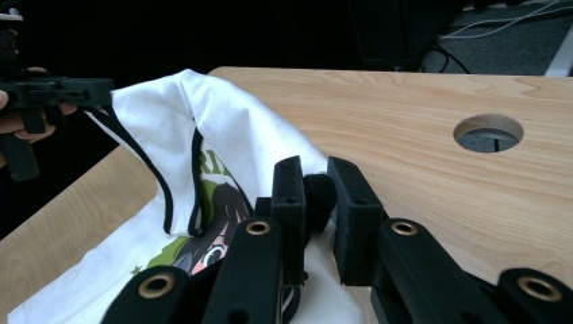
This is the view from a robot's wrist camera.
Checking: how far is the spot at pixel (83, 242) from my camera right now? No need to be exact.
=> 15 inches
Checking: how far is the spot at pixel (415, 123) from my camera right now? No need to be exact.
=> 11 inches
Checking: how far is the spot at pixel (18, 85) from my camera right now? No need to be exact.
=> 10 inches
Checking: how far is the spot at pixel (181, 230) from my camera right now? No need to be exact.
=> 11 inches
